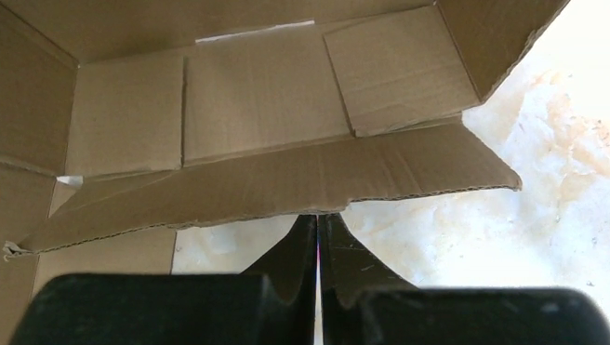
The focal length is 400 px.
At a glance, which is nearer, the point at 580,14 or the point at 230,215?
the point at 230,215

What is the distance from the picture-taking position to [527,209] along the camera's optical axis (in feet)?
0.565

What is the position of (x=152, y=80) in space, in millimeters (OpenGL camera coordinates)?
(-72, 44, -190)

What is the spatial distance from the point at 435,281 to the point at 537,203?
0.057 metres

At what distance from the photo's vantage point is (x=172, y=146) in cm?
18.2

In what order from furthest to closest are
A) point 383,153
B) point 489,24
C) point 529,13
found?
point 383,153 > point 489,24 > point 529,13

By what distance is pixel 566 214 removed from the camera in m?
0.170

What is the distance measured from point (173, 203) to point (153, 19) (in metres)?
0.079

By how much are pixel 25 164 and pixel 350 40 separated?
0.487ft

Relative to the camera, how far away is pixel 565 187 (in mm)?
173

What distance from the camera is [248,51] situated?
0.626 feet

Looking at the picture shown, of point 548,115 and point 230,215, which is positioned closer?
point 230,215

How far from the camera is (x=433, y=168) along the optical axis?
156 mm

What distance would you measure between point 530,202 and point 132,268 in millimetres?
178

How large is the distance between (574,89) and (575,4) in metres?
0.045

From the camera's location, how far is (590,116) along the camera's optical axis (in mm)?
177

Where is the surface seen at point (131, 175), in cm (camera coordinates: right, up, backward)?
(-7.8, -0.1, -18.2)

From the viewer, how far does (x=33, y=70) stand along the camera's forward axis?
6.59 inches

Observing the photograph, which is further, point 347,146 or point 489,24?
point 347,146

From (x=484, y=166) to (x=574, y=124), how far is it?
61 millimetres

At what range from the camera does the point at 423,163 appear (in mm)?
160

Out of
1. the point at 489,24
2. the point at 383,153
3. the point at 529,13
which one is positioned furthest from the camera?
the point at 383,153

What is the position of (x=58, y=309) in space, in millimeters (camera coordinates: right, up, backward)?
(-20, -11, -34)
